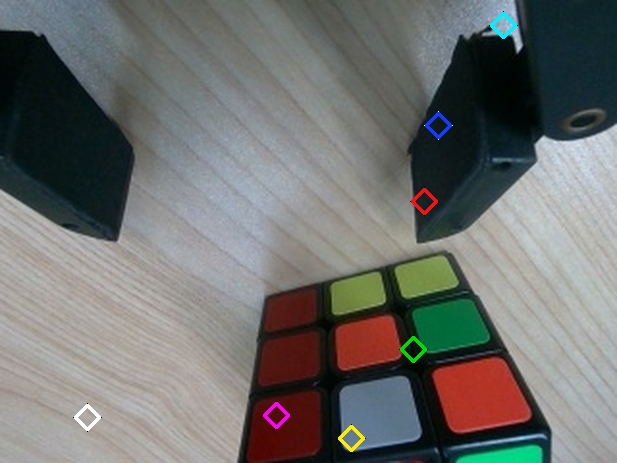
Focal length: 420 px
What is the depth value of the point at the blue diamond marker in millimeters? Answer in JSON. {"answer_mm": 72}
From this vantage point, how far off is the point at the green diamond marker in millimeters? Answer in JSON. {"answer_mm": 86}
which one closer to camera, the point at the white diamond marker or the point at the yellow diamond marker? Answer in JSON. {"answer": "point at the yellow diamond marker"}
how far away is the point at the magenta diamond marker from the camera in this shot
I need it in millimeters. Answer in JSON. {"answer_mm": 77}
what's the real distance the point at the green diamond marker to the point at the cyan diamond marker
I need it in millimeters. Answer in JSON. {"answer_mm": 69}
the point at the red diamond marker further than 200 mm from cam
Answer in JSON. {"answer": false}
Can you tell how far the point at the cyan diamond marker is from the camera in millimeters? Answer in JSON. {"answer_mm": 84}
